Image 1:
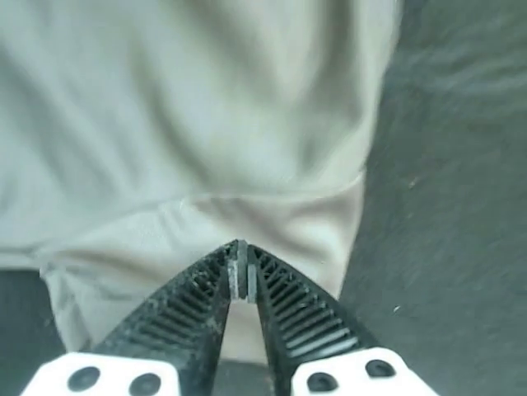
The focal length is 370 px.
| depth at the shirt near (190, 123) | 15.1 cm |
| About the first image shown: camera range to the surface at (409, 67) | 14.7 cm |
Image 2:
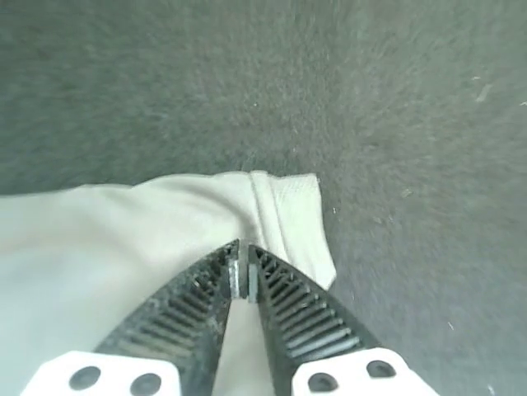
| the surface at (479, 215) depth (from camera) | 16.3 cm |
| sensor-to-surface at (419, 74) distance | 15.2 cm |
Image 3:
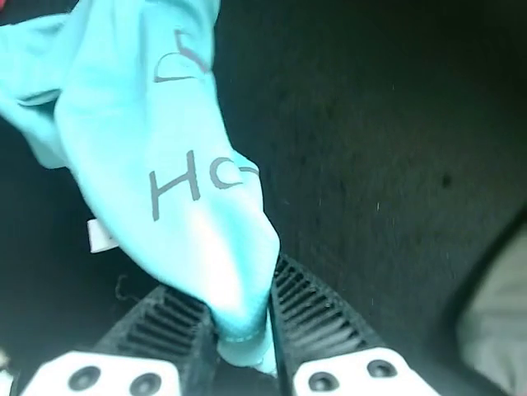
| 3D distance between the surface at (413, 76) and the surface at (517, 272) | 17.8 cm |
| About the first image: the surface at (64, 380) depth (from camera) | 7.2 cm |
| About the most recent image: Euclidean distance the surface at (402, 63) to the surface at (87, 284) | 31.1 cm |
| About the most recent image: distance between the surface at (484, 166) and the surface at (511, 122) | 4.4 cm |
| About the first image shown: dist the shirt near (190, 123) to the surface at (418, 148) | 9.5 cm |
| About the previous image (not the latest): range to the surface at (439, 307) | 17.1 cm |
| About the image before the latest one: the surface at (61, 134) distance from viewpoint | 15.5 cm |
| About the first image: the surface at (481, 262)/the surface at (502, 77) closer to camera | the surface at (502, 77) |
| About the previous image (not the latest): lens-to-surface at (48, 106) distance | 15.3 cm |
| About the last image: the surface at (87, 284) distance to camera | 29.7 cm |
